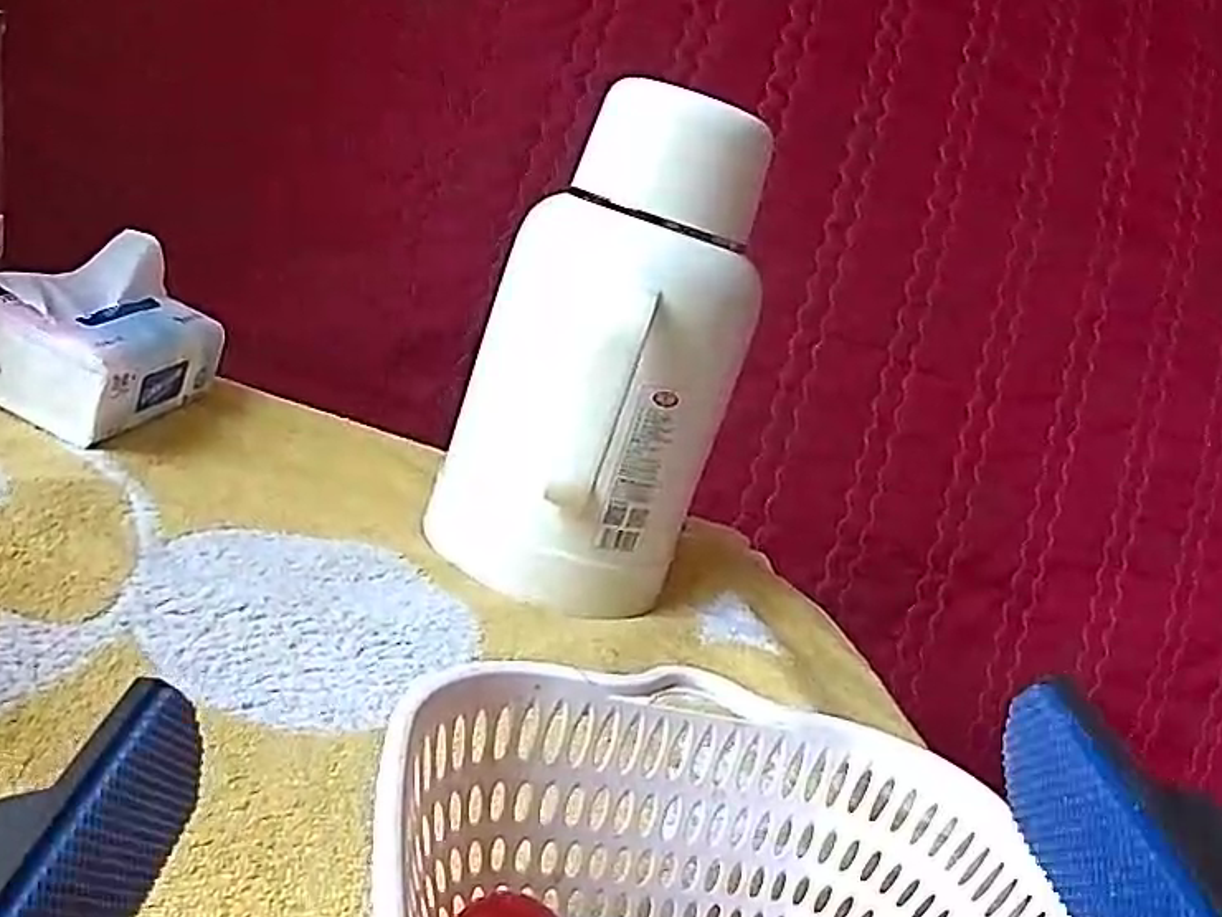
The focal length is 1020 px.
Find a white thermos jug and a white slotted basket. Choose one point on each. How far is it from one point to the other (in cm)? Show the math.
White thermos jug: pixel (626, 303), depth ≈ 42.3 cm
White slotted basket: pixel (672, 803), depth ≈ 25.9 cm
Gap across the image ≈ 15.0 cm
Depth gap = 42.3 − 25.9 = 16.4 cm
Straight-line distance = √(gap across the image² + depth gap²) = √(15.0² + 16.4²) = 22.2 cm
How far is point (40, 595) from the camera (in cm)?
31.5
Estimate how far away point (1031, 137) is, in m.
1.038
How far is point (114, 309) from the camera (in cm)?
49.5
